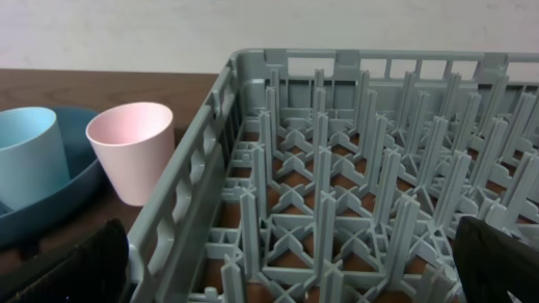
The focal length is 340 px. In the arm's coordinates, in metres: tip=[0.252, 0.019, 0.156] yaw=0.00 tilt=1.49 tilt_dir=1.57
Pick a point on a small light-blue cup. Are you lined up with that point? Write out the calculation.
Small light-blue cup: at (10, 133)
Where the gripper would land if it went straight down: below the image
Gap right in the image ≈ -0.261 m
Gap up in the image ≈ 0.204 m
Image right, in the arm's axes = (cos(yaw), sin(yaw)) = (cos(0.00), sin(0.00)) = (1.000, 0.000)
Image up, in the arm's axes = (-sin(yaw), cos(yaw)) = (0.000, 1.000)
Move = gap right × image right + gap up × image up = -0.261 × (1.000, 0.000) + 0.204 × (0.000, 1.000) = (-0.261, 0.204) m
Target = tip + move = (0.252, 0.019) + (-0.261, 0.204) = (-0.009, 0.223) m
Distance to move = √((-0.261)² + 0.204²) = 0.331 m
Lined up (within 0.02 m)? 0.331 ≥ 0.02, so no
